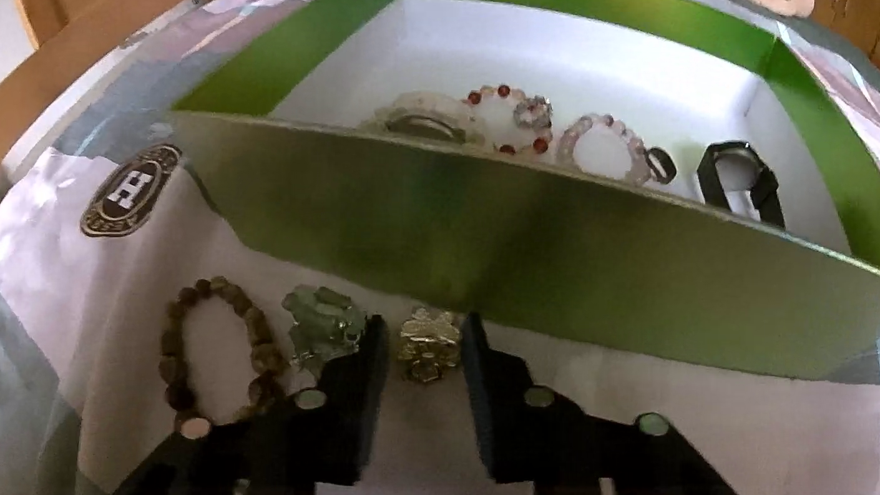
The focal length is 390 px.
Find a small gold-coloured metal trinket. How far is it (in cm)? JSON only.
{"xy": [429, 343], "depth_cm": 11.7}
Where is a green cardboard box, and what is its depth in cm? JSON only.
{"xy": [493, 228], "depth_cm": 9.0}
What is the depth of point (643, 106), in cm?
20.3
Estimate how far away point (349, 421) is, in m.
0.072
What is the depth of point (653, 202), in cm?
6.7
